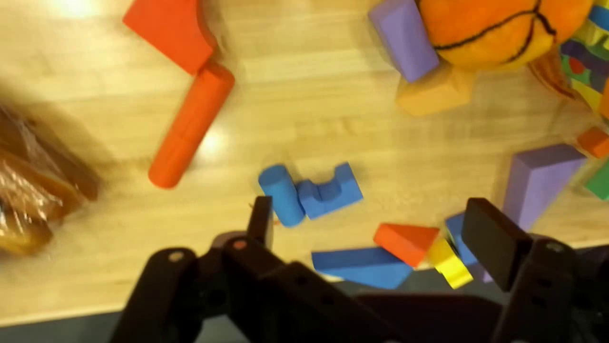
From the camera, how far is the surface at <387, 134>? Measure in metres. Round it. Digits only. 0.44
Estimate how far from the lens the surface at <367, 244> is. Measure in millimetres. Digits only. 553
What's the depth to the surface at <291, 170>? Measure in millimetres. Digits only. 461
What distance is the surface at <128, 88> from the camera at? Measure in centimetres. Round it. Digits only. 38
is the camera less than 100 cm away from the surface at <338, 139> yes
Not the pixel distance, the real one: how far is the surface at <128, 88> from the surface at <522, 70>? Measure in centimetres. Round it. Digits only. 45
